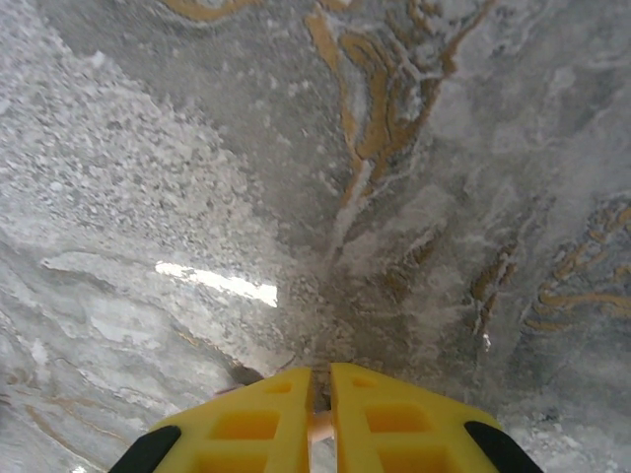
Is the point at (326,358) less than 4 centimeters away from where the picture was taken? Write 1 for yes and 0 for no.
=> 0
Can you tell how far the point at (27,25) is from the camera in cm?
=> About 7.8 centimeters
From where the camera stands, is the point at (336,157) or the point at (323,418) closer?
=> The point at (336,157)
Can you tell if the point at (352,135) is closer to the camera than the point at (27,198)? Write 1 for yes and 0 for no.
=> 1
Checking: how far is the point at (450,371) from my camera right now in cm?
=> About 8.6 centimeters
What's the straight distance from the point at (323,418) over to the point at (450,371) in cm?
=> About 3.4 centimeters
